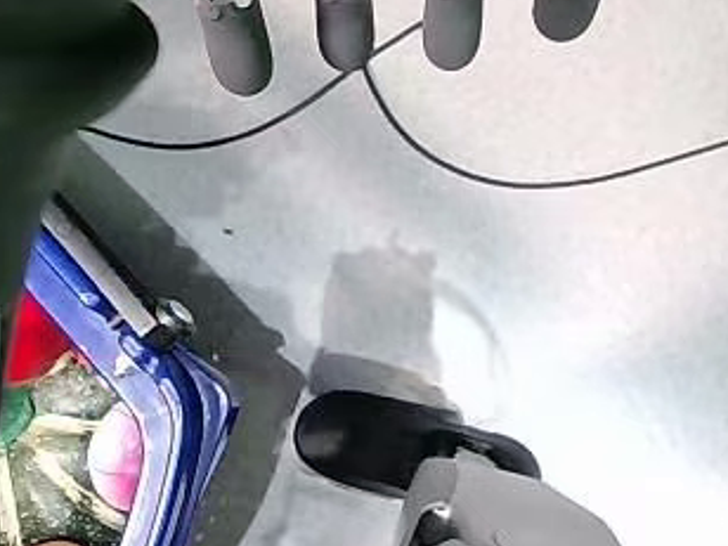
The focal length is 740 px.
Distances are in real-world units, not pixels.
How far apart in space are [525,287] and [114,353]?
400 mm

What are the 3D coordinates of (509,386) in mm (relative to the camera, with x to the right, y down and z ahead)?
(122, 95, 621)

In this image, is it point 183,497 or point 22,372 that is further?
point 22,372

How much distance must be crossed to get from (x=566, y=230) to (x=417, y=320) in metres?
0.149

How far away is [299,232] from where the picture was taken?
0.650 meters

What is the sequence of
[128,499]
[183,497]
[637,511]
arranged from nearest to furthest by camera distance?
[183,497], [128,499], [637,511]

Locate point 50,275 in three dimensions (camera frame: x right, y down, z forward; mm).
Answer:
(-130, 1, 312)

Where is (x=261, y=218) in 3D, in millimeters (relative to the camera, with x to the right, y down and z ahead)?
(-90, -48, 654)

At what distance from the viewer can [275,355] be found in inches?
25.25

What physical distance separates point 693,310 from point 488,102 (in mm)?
247

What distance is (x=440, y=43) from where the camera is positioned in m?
0.192

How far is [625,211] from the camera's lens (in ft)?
2.037

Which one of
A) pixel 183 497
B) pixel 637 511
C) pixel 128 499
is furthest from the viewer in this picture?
pixel 637 511

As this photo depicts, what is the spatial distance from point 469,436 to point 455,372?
0.056 meters

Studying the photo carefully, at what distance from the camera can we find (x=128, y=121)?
66.5cm

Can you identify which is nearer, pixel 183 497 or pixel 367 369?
pixel 183 497

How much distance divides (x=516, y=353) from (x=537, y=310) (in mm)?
40

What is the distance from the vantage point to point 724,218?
612mm

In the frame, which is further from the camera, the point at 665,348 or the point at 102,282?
the point at 665,348

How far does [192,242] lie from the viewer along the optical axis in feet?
2.154

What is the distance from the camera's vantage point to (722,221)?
612mm

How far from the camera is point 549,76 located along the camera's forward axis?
2.087 ft

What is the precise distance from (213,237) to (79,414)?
22.5 centimetres
